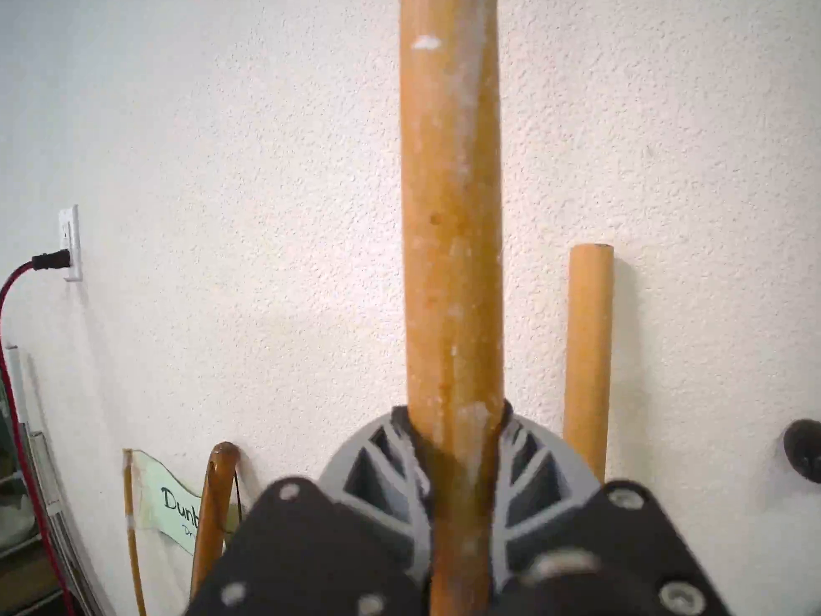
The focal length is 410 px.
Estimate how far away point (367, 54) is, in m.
0.335
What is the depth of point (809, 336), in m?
0.255
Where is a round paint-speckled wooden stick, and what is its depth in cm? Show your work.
Position in the image: (451, 152)
Edges: (404, 264), (501, 262)
Span in the image = √((501 − 404)² + (264 − 262)²) = 97 px
Real span ≈ 2.2 cm
Distance = focal length × real span ÷ span in the image = 410 × 2.2 ÷ 97 = 9.3 cm
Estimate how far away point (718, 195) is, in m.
0.265
